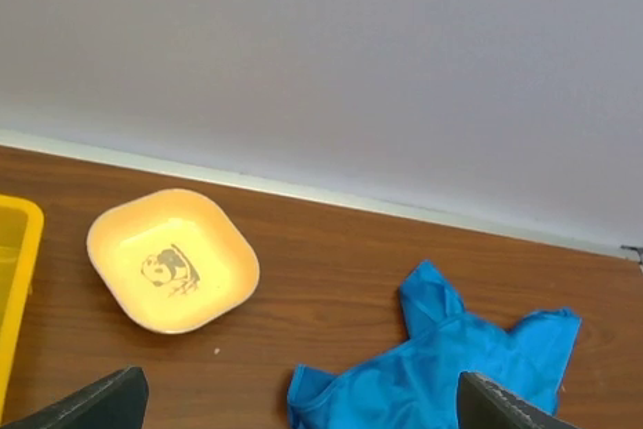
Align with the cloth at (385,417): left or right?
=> right
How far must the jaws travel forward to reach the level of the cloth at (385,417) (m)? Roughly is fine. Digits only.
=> 0.18
